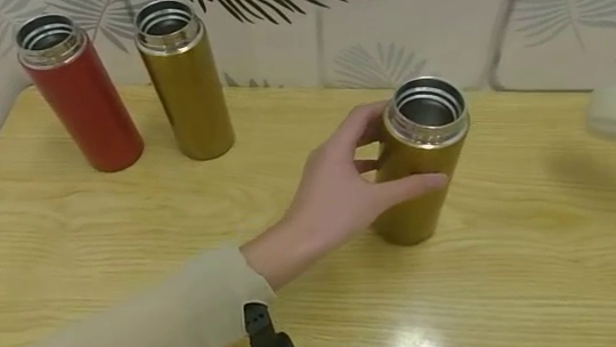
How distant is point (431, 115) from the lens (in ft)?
1.480

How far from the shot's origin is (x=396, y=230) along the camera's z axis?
572mm

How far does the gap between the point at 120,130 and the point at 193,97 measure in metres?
0.102

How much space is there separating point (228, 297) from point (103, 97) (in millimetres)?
279

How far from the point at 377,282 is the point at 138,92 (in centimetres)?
38.2

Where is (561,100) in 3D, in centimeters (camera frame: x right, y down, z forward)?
(28.8, -9.2, 67.1)

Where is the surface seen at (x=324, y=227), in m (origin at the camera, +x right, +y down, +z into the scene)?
(0.012, 0.042, 0.432)

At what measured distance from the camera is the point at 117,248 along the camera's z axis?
59.7 centimetres

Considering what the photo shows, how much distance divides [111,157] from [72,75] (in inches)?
5.32

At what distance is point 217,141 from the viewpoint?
0.643 metres

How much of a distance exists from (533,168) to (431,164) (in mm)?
216

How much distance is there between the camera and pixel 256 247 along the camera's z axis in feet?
1.413

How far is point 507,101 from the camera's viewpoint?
2.237 feet

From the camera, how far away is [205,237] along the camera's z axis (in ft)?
1.977

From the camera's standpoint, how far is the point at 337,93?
2.325ft

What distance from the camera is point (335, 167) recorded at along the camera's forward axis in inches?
17.48

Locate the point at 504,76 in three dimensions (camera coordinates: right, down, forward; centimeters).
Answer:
(22.5, -12.4, 67.2)
